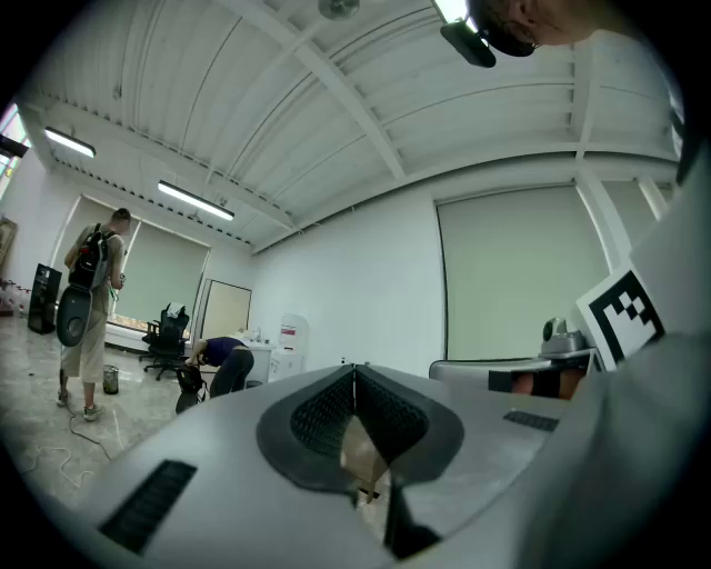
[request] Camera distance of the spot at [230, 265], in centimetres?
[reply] 355.1 cm from the camera.
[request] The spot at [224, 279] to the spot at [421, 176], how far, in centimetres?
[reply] Estimated: 434.5 cm.
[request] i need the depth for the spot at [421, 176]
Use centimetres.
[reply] The camera is 146.9 cm from the spot at [421, 176].
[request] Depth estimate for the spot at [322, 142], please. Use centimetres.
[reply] It's about 139.5 cm away.
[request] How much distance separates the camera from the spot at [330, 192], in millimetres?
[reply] Its depth is about 2107 mm.
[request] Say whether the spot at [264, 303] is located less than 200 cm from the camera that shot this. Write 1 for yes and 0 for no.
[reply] 0
